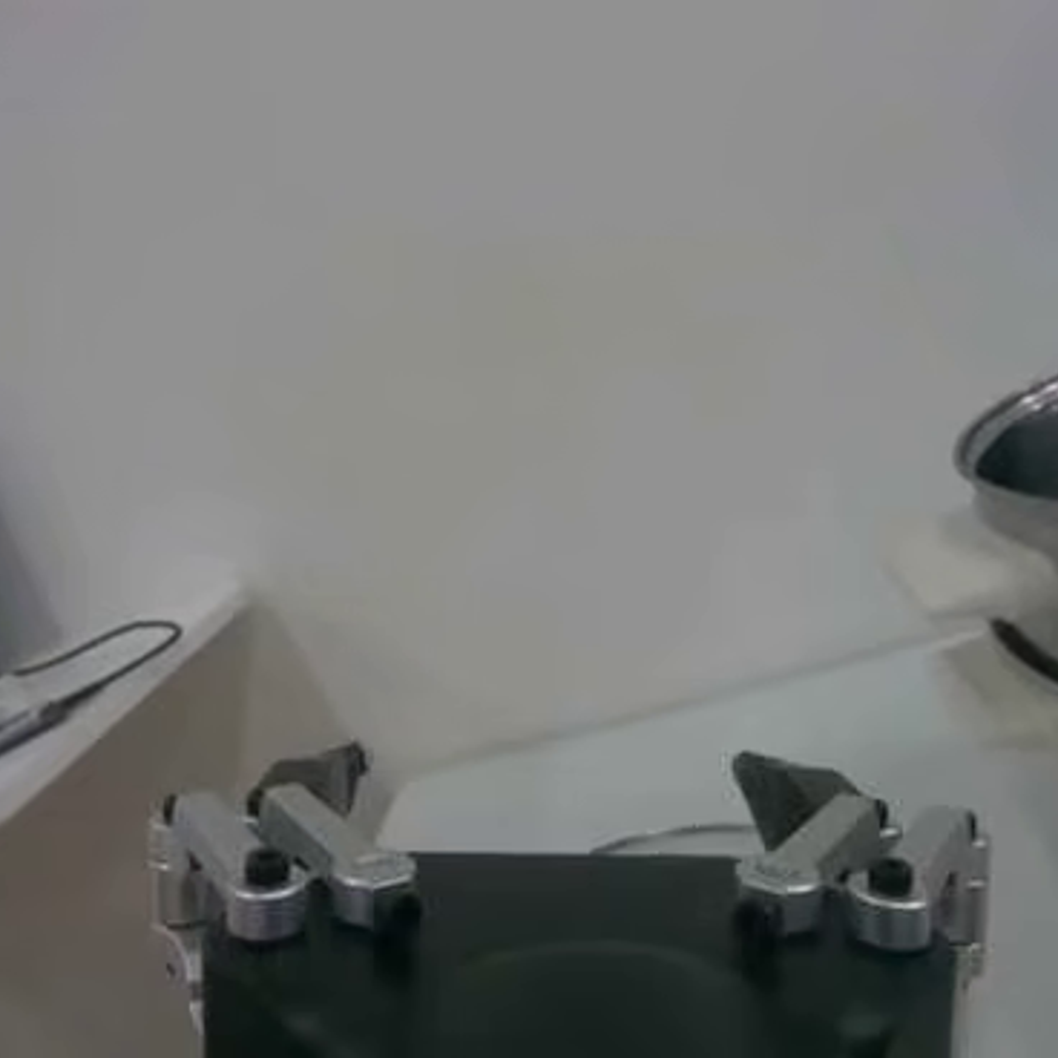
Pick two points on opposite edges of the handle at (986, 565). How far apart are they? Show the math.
Real span ≈ 4.2 cm
Endpoints: (912, 595), (1027, 549)
Span in the image = √((1027 - 912)² + (595 - 549)²) = 124 px
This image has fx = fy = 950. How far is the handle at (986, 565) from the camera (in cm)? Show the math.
Depth = focal length · real span / span in the image = 950 · 4.2 / 124 = 32.2 cm
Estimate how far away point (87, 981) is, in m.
0.924
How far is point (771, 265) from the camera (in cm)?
67.1
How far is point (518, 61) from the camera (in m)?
0.662
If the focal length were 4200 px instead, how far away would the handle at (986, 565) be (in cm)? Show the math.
Depth = focal length · real span / span in the image = 4200 · 4.2 / 124 = 142.3 cm
